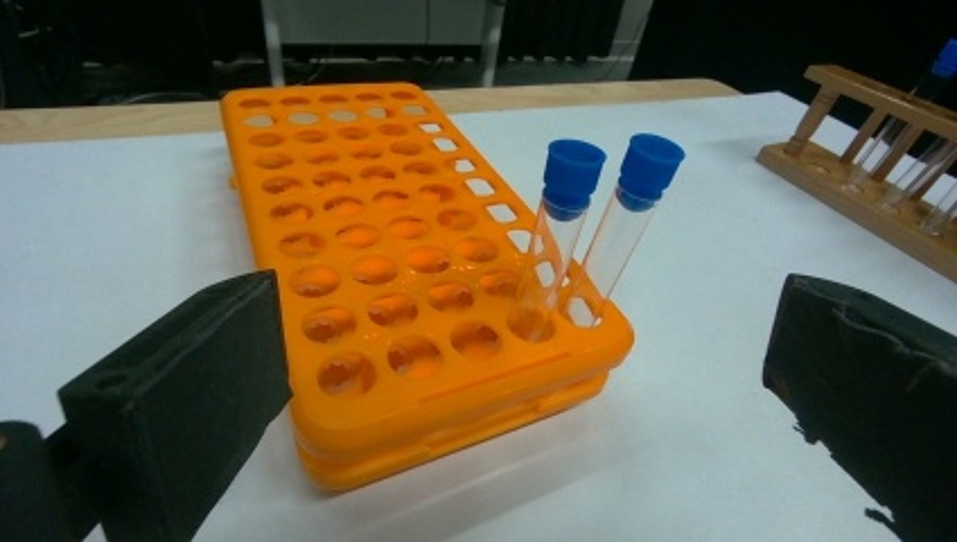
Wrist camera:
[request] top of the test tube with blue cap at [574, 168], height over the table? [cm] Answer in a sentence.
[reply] It reaches 11.7 cm.
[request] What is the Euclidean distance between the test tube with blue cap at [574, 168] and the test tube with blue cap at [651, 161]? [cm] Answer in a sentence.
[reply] I'd say 2.4 cm.
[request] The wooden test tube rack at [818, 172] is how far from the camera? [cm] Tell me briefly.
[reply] About 40.9 cm.
